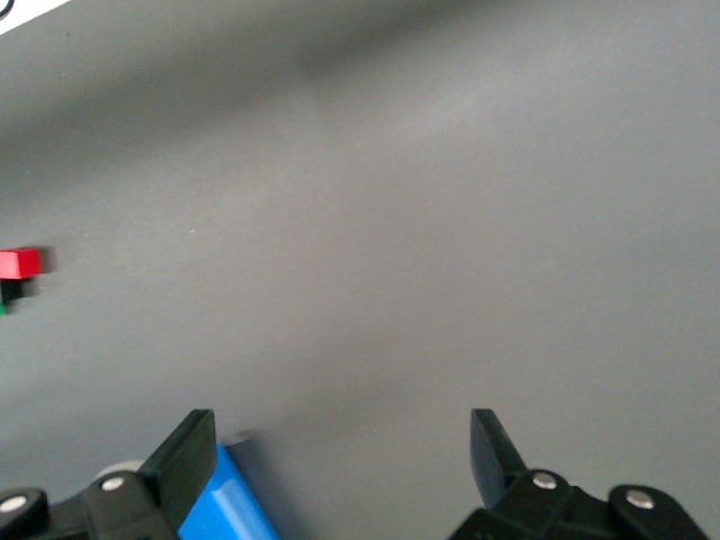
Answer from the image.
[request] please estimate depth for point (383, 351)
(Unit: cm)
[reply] 58.2 cm
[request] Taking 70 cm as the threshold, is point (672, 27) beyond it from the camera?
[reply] no
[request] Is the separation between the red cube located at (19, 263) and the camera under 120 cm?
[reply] yes
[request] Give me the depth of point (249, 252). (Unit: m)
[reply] 0.569 m
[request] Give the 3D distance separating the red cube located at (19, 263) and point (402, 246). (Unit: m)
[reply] 0.498 m
